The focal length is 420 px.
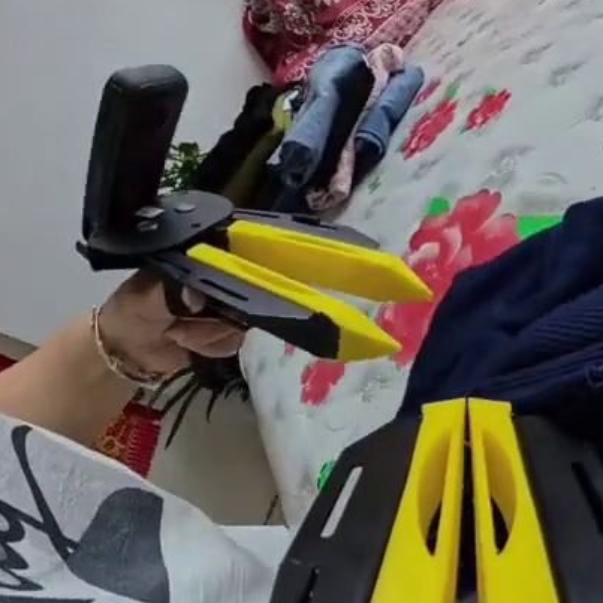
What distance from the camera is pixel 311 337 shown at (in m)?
0.171

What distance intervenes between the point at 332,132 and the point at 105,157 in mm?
607

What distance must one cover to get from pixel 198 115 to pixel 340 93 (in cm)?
111.9

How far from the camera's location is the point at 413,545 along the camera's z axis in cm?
6.5

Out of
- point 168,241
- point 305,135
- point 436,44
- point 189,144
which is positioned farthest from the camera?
point 189,144

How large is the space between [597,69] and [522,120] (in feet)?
0.320

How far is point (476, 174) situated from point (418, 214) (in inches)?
3.71

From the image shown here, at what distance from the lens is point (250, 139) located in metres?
0.958

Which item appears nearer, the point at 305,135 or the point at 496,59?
the point at 496,59

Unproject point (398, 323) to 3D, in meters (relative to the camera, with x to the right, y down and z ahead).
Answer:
(0.095, 0.021, 0.408)

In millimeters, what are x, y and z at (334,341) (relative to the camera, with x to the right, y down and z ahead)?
(13, 16, 169)

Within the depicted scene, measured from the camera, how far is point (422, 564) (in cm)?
6.1

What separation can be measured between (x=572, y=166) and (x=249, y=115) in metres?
0.817

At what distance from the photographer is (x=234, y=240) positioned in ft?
0.751

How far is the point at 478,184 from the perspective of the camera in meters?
0.409

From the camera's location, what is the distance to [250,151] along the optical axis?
38.11 inches

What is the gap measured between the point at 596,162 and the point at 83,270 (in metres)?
1.853

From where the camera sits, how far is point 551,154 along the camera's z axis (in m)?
0.323

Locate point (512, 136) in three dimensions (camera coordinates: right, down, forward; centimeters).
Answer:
(20.6, -18.6, 39.9)

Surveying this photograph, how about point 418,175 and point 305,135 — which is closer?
point 418,175

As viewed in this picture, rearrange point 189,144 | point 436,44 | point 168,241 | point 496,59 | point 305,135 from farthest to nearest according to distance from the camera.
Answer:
1. point 189,144
2. point 436,44
3. point 305,135
4. point 496,59
5. point 168,241

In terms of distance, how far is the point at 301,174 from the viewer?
802mm

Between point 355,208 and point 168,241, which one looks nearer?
point 168,241
